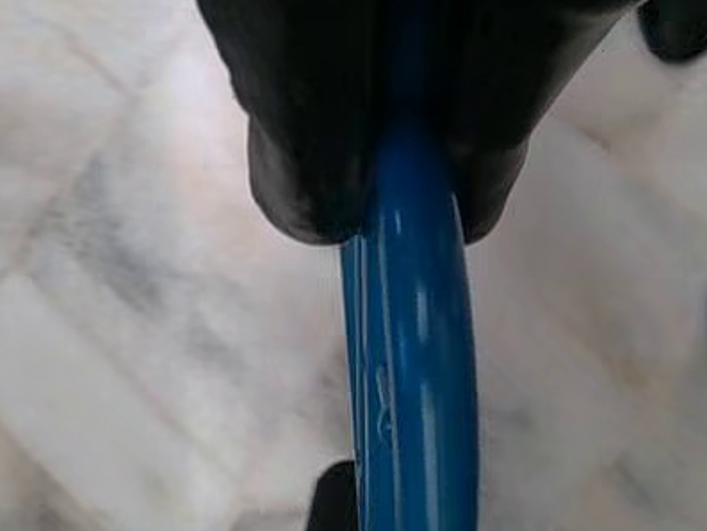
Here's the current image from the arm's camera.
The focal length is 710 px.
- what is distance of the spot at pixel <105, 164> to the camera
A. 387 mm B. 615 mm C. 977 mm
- B
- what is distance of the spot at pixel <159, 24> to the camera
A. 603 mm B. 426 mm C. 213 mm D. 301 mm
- A
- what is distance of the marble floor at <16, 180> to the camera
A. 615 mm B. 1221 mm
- A
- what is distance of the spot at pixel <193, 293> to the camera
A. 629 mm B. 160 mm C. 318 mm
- A
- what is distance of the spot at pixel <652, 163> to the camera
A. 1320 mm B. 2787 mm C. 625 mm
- C
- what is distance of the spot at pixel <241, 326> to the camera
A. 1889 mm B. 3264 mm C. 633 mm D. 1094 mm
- C
